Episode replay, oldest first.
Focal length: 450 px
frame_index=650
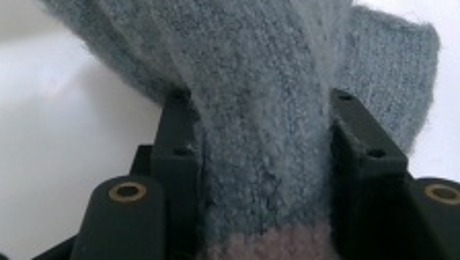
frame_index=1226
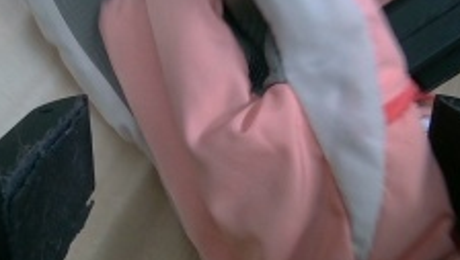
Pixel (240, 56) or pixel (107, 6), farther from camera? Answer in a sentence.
Pixel (107, 6) is further away.
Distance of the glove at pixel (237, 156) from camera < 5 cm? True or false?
false
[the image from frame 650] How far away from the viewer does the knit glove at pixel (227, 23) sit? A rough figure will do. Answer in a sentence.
The depth is 9 cm.
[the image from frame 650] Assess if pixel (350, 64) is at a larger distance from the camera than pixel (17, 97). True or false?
false
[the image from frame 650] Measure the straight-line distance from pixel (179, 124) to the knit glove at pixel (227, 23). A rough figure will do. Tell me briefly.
About 2 cm, straight-line.
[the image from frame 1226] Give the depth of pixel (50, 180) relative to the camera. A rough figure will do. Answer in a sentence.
The camera is 8 cm from pixel (50, 180).
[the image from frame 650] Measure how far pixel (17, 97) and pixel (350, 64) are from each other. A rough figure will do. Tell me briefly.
Straight line: 14 cm.
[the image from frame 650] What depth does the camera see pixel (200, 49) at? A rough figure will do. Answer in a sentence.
The camera is 9 cm from pixel (200, 49).
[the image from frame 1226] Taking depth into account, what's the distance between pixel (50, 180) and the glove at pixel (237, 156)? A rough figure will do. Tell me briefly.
approx 3 cm
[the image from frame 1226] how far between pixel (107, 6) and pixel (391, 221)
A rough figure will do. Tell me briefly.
Looks like 10 cm.
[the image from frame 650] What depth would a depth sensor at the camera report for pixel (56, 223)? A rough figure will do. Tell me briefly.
About 18 cm from the camera.
